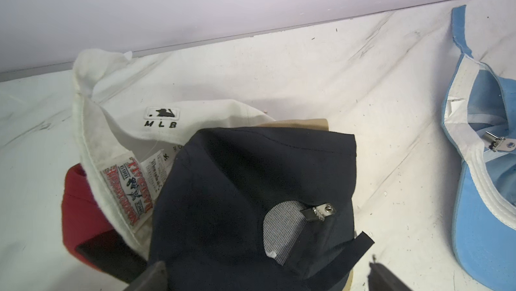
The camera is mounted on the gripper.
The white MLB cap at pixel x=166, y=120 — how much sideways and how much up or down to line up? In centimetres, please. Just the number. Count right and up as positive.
[-9.6, 2.2]
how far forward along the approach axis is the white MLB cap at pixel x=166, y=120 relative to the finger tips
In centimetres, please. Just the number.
13.1
